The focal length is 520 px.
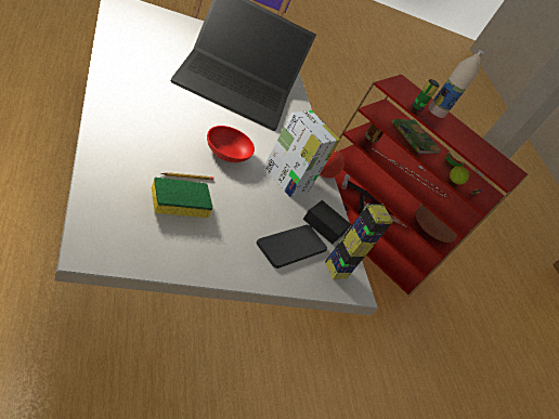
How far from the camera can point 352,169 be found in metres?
2.55

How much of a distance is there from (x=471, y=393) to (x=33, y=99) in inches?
94.21

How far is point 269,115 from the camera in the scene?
1402mm

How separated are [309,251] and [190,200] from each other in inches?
10.69

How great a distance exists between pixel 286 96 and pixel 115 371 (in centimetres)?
103.5

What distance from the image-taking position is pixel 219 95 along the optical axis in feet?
4.49

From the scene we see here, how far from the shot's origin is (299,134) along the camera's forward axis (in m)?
1.15

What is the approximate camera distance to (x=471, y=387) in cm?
227.8

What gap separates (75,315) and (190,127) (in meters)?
0.90

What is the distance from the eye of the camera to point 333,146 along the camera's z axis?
115.2 cm

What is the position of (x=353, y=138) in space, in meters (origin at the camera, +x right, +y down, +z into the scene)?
(0.353, -0.340, 2.473)

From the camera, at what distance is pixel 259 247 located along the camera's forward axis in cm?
105.0

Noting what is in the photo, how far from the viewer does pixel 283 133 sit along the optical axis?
1.18 m

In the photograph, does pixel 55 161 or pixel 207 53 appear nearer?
pixel 207 53

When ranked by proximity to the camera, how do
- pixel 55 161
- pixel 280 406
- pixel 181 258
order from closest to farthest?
pixel 181 258, pixel 280 406, pixel 55 161

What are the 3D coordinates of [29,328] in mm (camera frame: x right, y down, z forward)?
(-807, 385, 1663)
